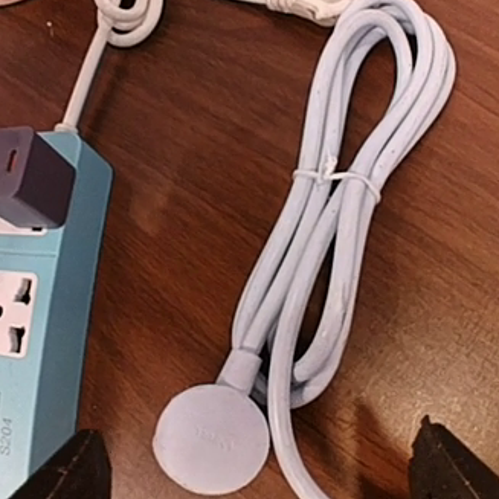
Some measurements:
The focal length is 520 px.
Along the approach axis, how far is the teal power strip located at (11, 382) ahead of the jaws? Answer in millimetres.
About 63mm along the axis.
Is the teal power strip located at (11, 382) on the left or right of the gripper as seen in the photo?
Hmm, left.
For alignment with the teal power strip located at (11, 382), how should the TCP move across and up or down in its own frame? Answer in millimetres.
The gripper should go 92mm left and 51mm down.
